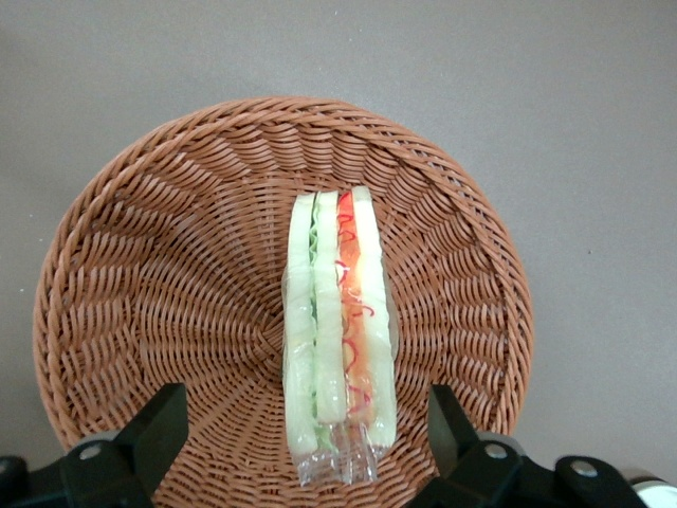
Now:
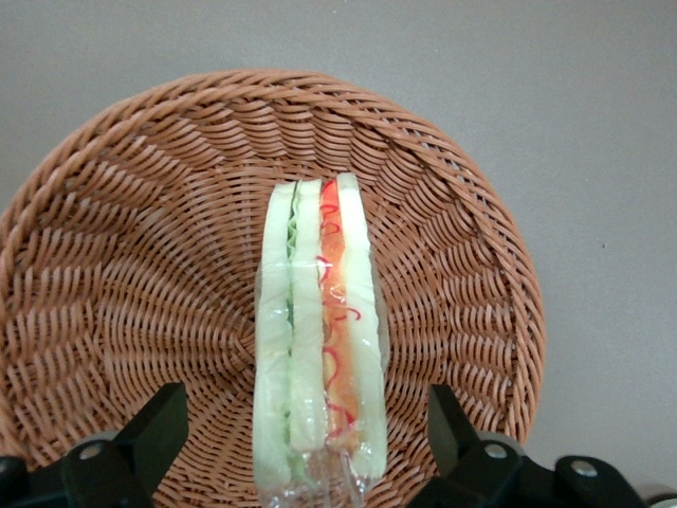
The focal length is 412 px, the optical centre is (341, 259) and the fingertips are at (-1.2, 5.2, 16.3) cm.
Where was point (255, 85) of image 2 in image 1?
[283, 110]
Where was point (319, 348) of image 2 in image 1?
[340, 339]
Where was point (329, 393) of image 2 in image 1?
[350, 376]
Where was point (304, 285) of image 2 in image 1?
[325, 285]
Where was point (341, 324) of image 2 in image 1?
[357, 319]
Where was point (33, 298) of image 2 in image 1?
[83, 294]
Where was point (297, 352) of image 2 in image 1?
[321, 343]
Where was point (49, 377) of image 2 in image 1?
[94, 363]
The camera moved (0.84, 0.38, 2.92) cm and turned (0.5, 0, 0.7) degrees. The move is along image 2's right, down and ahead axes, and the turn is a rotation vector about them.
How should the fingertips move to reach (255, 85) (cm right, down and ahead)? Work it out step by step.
Same point in image 1: (283, 110)
Lens distortion: small
With the camera's turn undone = (283, 110) rotated by (-0.5, 0, -0.7) degrees = (281, 115)
Disparity in y = 115 - 85 = 30 px
Pixels from centre = 115 - 259 = -144 px
Depth = (focal length × move down - pixels from centre × move ahead) / disparity = (412 × 0.38 - (-144) × 2.92) / 30 = (156.56 - (-420.48)) / 30 = 577.04 / 30 = 19.2 cm
Right of the camera = (x - centre x) × depth / focal length = (255 - 341) × 19.2 / 412 = -4.0 cm
Down from the camera = (y - centre y) × depth / focal length = (85 - 259) × 19.2 / 412 = -8.1 cm
Offset = (right, down, depth) - fingertips = (-4.0, -8.1, 19.2) - (-1.2, 5.2, 16.3) = (-2.8, -13.3, 2.9) cm
Is that point where the fingertips would close? no
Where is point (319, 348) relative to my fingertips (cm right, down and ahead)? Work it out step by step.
Same point in image 1: (340, 339)
Lens distortion: small
With the camera's turn undone = (340, 339) rotated by (-0.5, 0, -0.7) degrees = (341, 343)
Disparity in x = 341 - 319 = 22 px
Pixels from centre = 341 - 341 = 0 px
Depth = (focal length × move right - pixels from centre × move ahead) / disparity = (412 × 0.84 - 0 × 2.92) / 22 = (346.08 - 0) / 22 = 346.08 / 22 = 15.7 cm
Right of the camera = (x - centre x) × depth / focal length = (319 - 341) × 15.7 / 412 = -0.8 cm
Down from the camera = (y - centre y) × depth / focal length = (348 - 259) × 15.7 / 412 = 3.4 cm
Offset = (right, down, depth) - fingertips = (-0.8, 3.4, 15.7) - (-1.2, 5.2, 16.3) = (0.4, -1.8, -0.6) cm
Is that point where the fingertips would close? no
